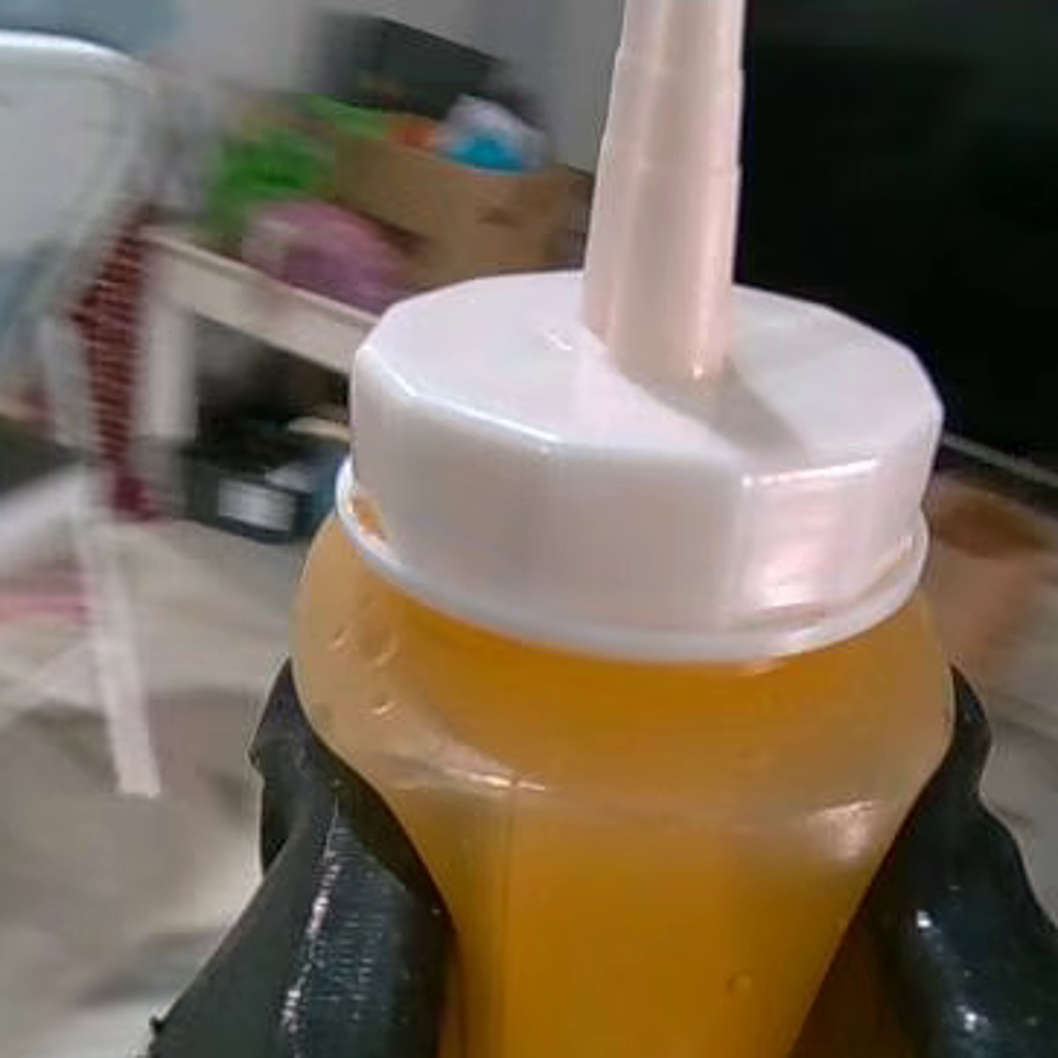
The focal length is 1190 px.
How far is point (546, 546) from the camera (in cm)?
5.8
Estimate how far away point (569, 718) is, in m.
0.062
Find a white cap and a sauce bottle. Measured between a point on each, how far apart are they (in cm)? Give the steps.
White cap: at (642, 459), depth ≈ 5.6 cm
Sauce bottle: at (616, 639), depth ≈ 6.0 cm
Difference in the image plane ≈ 0.8 cm
Depth difference = 6.0 − 5.6 = 0.4 cm
Straight-line distance = √(difference in the image plane² + depth difference²) = √(0.8² + 0.4²) = 0.9 cm
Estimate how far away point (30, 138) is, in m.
0.863
